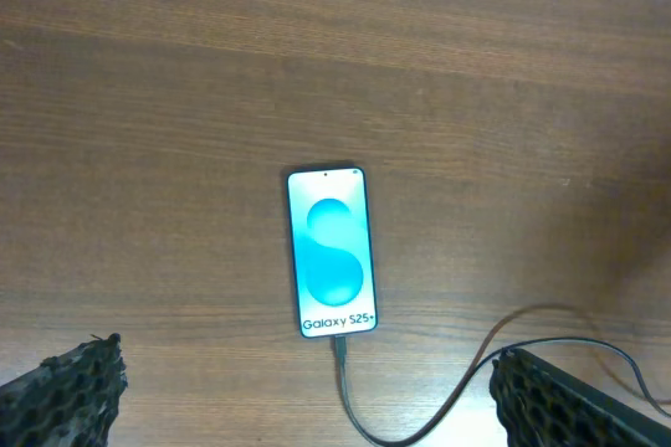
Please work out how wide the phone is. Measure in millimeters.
I'd estimate 74 mm.
